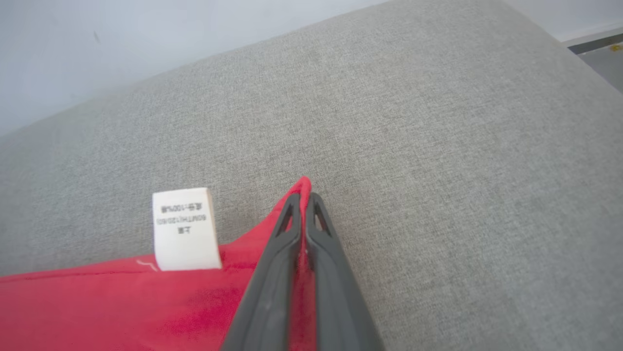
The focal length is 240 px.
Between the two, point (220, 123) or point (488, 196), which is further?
point (220, 123)

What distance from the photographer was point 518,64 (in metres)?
0.17

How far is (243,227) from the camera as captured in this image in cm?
14.0

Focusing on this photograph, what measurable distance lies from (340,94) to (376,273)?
0.423 ft

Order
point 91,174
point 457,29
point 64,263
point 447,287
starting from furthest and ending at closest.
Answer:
point 457,29, point 91,174, point 64,263, point 447,287

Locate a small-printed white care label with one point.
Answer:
(184,229)

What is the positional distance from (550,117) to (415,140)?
9.1 centimetres

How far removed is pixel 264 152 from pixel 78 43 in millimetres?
402

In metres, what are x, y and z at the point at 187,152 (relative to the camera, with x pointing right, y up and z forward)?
(-0.092, 0.030, 0.174)

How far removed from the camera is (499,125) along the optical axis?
0.488ft

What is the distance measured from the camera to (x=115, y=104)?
0.23m

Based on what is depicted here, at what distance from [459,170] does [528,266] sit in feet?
0.20

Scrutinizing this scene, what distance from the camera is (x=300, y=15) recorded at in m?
0.37

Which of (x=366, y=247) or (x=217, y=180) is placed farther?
(x=217, y=180)

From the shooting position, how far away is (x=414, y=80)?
0.575ft

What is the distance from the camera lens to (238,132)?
0.17 meters

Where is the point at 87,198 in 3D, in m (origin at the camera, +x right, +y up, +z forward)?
(-0.166, -0.004, 0.170)

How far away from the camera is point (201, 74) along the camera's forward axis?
0.22 meters
